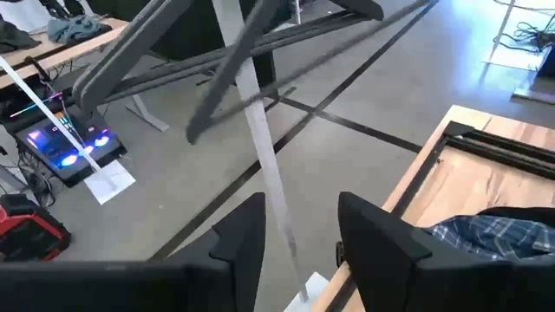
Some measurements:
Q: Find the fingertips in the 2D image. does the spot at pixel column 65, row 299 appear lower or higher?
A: lower
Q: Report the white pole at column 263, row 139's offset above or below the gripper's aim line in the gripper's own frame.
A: 87mm down
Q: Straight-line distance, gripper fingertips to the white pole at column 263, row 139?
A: 408mm
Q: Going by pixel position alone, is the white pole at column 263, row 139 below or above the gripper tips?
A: above
